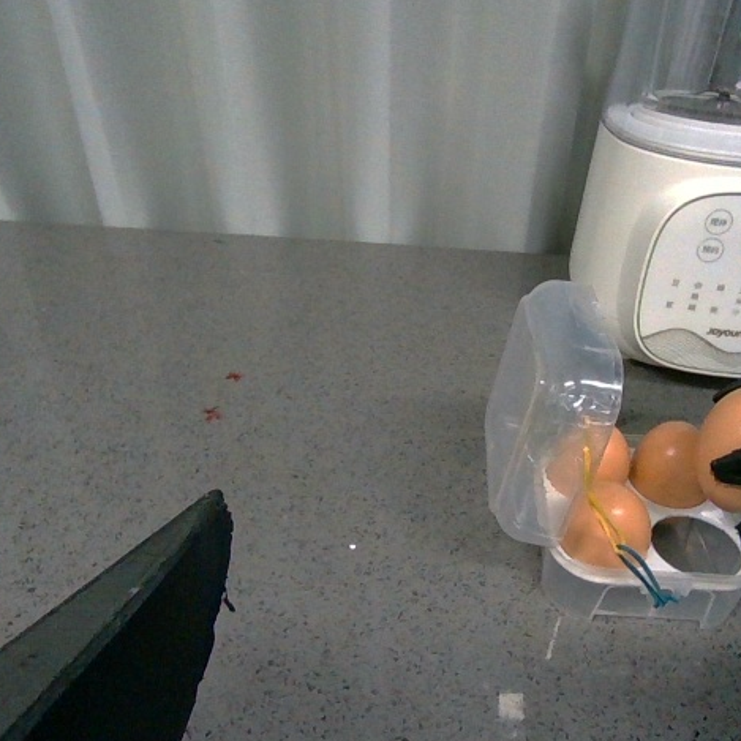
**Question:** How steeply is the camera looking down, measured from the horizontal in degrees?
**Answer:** 30°

